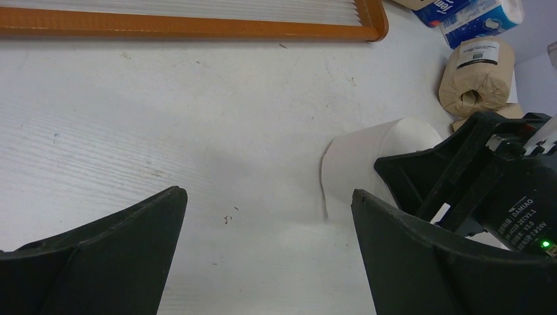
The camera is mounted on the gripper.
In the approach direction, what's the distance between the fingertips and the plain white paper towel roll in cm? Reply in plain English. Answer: Approx. 13.1 cm.
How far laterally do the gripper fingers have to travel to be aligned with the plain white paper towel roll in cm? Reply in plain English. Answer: It comes to 14.0 cm to the right.
